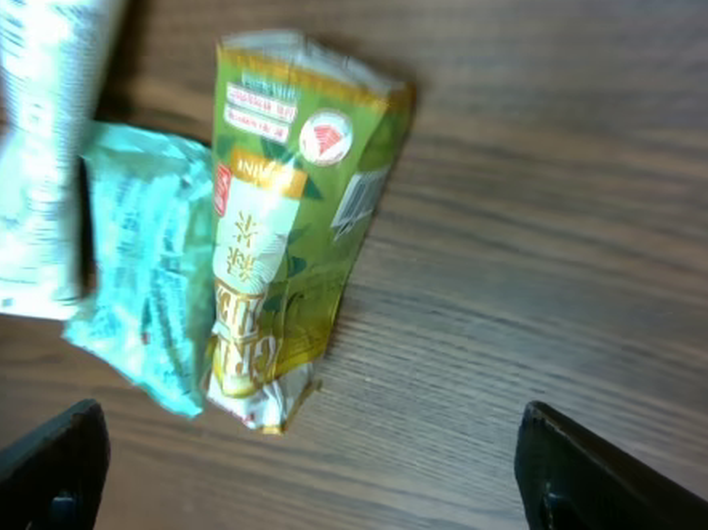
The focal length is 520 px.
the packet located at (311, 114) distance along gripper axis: 7 cm
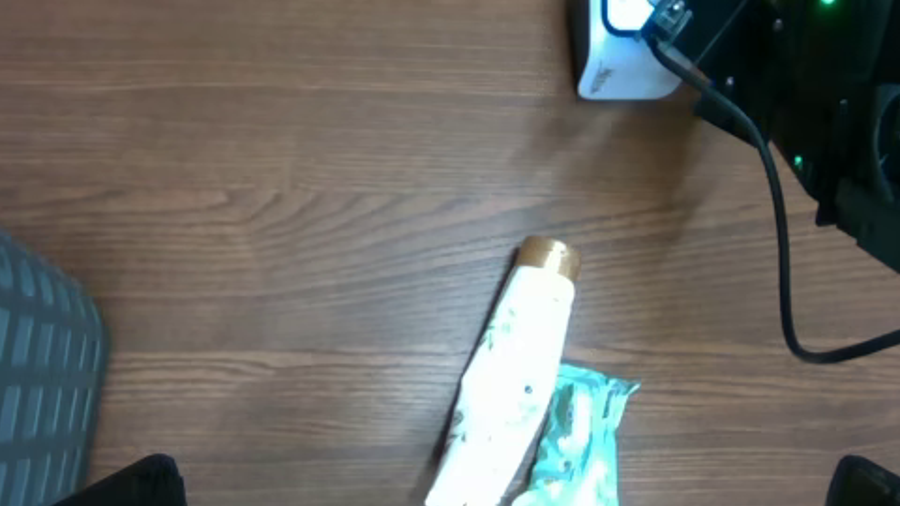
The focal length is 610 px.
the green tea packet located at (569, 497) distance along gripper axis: 24 cm
